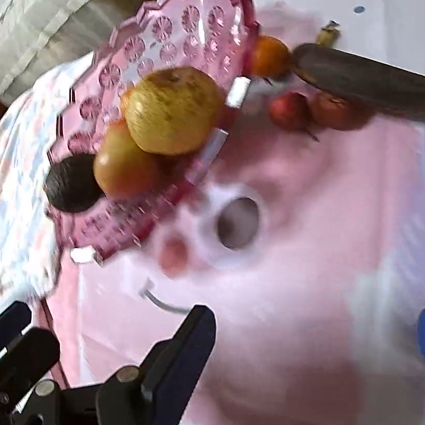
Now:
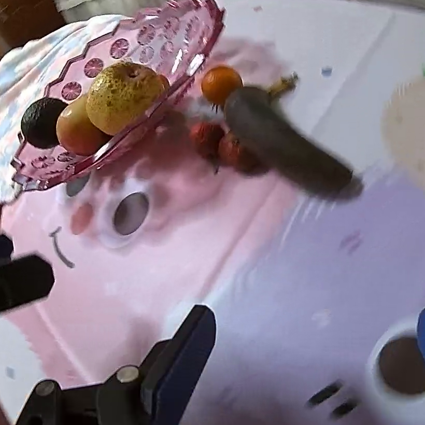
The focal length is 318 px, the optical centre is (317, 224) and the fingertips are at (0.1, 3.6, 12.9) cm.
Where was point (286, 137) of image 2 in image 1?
[389, 74]
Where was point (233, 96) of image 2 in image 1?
[308, 57]
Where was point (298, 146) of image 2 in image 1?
[407, 81]
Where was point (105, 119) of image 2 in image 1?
[168, 137]
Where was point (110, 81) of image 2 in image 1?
[157, 94]
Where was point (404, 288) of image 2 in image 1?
out of view
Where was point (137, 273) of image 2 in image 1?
[285, 279]
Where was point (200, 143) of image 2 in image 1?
[290, 118]
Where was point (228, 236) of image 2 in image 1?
[370, 193]
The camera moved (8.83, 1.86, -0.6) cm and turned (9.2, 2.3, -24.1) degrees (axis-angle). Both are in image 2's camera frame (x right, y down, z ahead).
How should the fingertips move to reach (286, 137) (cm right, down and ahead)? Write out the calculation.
Same point in image 1: (389, 74)
Lens distortion: too large to triangulate
Depth by eye ≈ 20.1 cm
Right of the camera ≈ -2.0 cm
Down from the camera ≈ -5.7 cm
From the fingertips = (right, down, depth) - fingertips = (-2.0, -5.7, 20.1) - (0.1, 3.6, 12.9) = (-2.1, -9.3, 7.2) cm
Would closing now pinch that exact spot? no
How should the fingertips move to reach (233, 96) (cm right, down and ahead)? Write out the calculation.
Same point in image 1: (308, 57)
Lens distortion: too large to triangulate
Depth by eye ≈ 21.8 cm
Right of the camera ≈ -6.3 cm
Down from the camera ≈ -9.6 cm
From the fingertips = (right, down, depth) - fingertips = (-6.3, -9.6, 21.8) - (0.1, 3.6, 12.9) = (-6.4, -13.2, 8.9) cm
Would closing now pinch that exact spot? no
